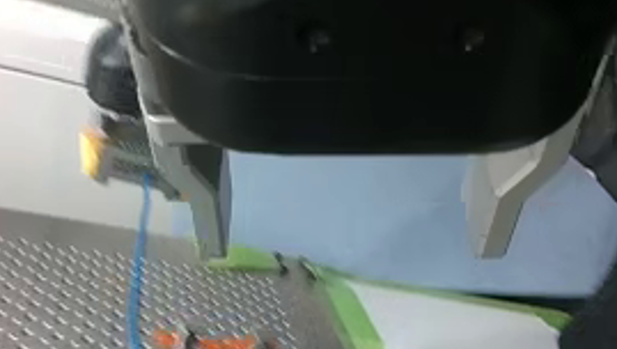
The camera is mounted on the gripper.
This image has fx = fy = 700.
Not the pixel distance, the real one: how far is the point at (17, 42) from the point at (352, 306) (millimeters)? 707 millimeters
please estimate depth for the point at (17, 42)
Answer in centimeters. 106 centimeters
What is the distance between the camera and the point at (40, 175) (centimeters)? 109 centimeters
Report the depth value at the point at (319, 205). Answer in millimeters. 864 millimeters
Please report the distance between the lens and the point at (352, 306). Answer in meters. 0.66 meters
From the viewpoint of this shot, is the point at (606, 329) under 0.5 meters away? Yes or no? No
